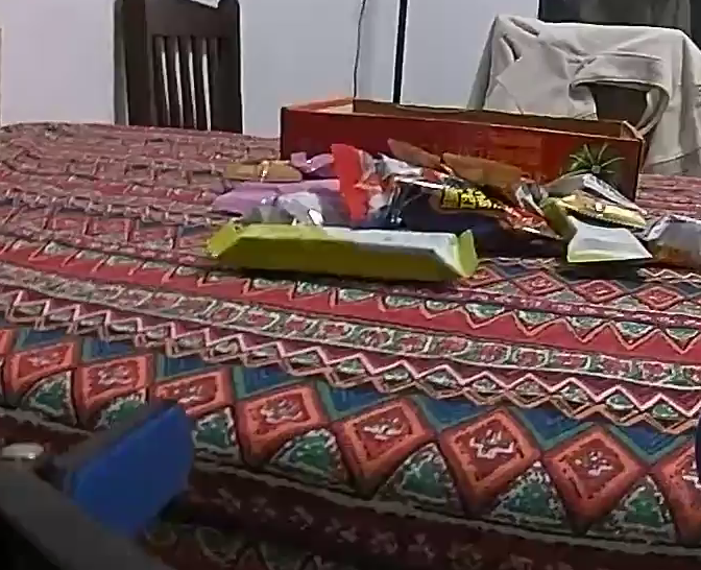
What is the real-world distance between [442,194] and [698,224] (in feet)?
0.56

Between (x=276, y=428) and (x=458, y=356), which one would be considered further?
(x=458, y=356)

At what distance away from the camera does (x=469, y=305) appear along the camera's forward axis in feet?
1.30

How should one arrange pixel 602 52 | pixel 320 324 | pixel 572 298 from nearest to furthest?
pixel 320 324
pixel 572 298
pixel 602 52

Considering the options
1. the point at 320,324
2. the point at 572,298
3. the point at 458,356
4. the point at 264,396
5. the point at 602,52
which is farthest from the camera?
the point at 602,52

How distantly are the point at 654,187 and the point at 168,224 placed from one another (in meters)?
0.55

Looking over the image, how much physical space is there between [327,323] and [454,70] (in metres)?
1.92

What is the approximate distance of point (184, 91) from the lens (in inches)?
54.19

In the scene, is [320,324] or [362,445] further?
[320,324]

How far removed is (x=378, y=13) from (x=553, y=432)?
6.639ft

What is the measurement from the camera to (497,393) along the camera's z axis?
28.7cm

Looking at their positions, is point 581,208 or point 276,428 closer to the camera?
point 276,428

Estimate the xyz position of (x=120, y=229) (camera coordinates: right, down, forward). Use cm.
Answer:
(-15.9, -3.6, 51.7)

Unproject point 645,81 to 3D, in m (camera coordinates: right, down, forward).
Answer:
(0.597, -0.412, 1.461)

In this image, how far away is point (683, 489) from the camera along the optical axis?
223 millimetres

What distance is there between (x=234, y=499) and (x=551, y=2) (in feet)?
7.31

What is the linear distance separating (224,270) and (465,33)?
1868 mm

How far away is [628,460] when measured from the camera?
0.24 meters

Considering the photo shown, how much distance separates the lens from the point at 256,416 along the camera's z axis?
0.872ft

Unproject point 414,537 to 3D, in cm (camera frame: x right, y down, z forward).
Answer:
(1.9, 8.1, 23.9)

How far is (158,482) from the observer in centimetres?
12.1

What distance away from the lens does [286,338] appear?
339mm

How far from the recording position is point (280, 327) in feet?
1.15
